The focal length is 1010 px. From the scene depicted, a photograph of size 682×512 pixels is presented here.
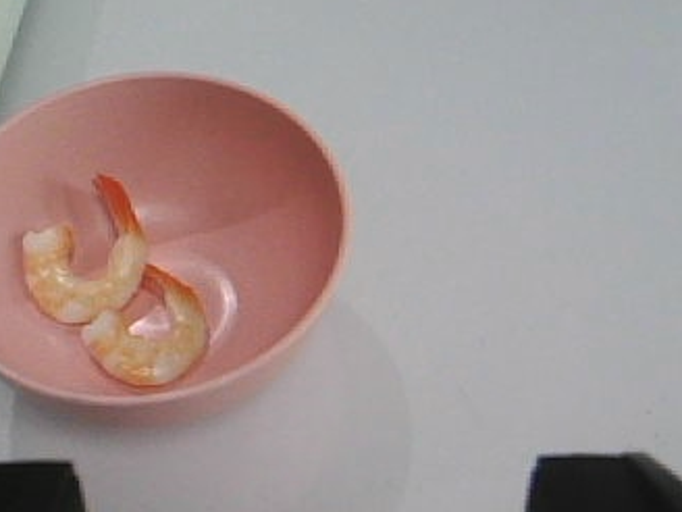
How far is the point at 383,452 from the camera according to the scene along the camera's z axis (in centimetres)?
34.5

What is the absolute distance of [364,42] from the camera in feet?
1.526

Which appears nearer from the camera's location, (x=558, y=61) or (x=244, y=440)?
(x=244, y=440)

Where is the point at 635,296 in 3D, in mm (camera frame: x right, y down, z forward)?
(109, 15, 384)

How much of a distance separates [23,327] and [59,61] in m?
0.157

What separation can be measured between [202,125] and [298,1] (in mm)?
134

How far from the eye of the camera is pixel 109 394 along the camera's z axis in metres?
0.345

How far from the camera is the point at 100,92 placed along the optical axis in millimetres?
365

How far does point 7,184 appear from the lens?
1.160 feet

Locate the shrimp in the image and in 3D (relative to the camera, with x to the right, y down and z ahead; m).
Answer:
(119, 292), at (-0.080, 0.013, 0.364)

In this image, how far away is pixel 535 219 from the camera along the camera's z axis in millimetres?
405

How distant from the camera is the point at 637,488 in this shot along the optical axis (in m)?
0.102

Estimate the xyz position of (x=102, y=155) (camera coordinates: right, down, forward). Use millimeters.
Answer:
(-88, -37, 374)

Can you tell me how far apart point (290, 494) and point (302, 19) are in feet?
0.767

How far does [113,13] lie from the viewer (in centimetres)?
47.5

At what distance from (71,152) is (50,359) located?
76mm

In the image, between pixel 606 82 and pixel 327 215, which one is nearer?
pixel 327 215

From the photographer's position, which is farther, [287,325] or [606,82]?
[606,82]
